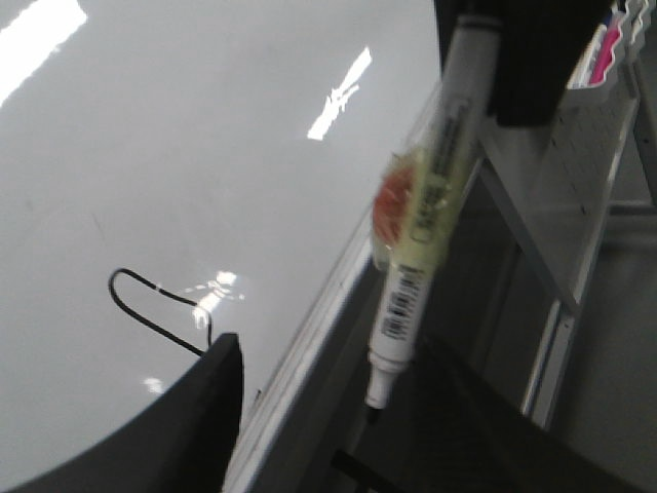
Looking at this photo, what's the depth of the spot at x=459, y=155 in millimeters? 145 mm.
Along the viewing direction, how far away is the spot at x=73, y=157 in millimeters? 284 mm.
How far away from the viewer does the spot at x=13, y=266 sit in millimeters? 258 mm.
is the spot at x=598, y=80 further away than 250 mm from cam
(Y/N) Y.
I need the actual distance from the spot at x=598, y=80 to the spot at x=287, y=279, not the on-screen one. I need it in millimeters. 419 mm.
